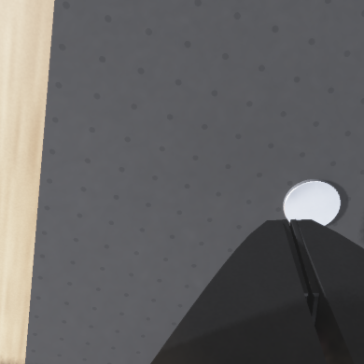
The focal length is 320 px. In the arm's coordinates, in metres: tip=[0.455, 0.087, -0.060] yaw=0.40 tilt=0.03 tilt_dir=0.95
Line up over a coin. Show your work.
Coin: at (312, 202)
Spot straight below the gripper: (276, 204)
Gap right in the picture ≈ 0.013 m
Gap up in the picture ≈ 0.002 m
Picture right, in the arm's axes = (cos(yaw), sin(yaw)) = (cos(0.40), sin(0.40)) = (0.921, 0.389)
Picture up, in the arm's axes = (-sin(yaw), cos(yaw)) = (-0.389, 0.921)
Move = gap right × picture right + gap up × picture up = 0.013 × (0.921, 0.389) + 0.002 × (-0.389, 0.921) = (0.011, 0.007) m
New position = tip + move = (0.455, 0.087) + (0.011, 0.007) = (0.466, 0.094) m
Distance to move = √(0.011² + 0.007²) = 0.013 m
Lined up before the move (within 0.02 m)? 0.013 < 0.02, so yes
